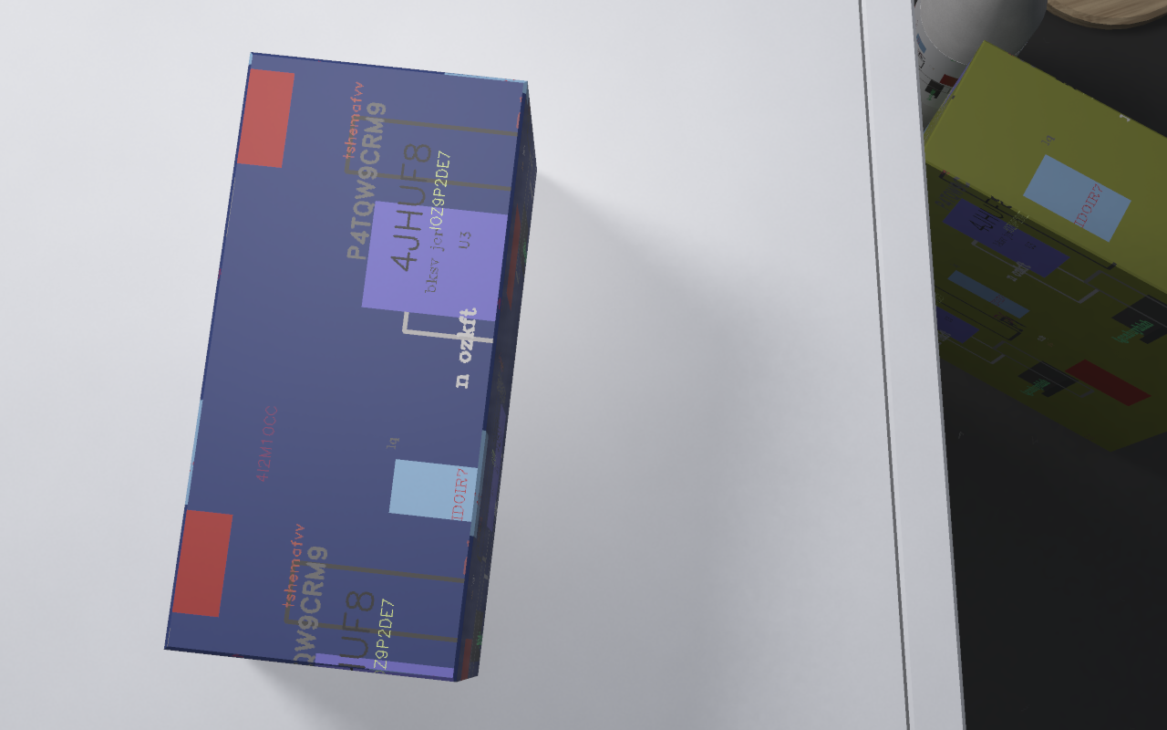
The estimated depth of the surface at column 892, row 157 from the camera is 46.1 centimetres.
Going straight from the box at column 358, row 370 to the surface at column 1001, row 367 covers 62.9 centimetres.
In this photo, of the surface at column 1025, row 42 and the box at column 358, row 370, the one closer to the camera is the box at column 358, row 370.
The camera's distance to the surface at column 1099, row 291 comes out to 75.0 centimetres.
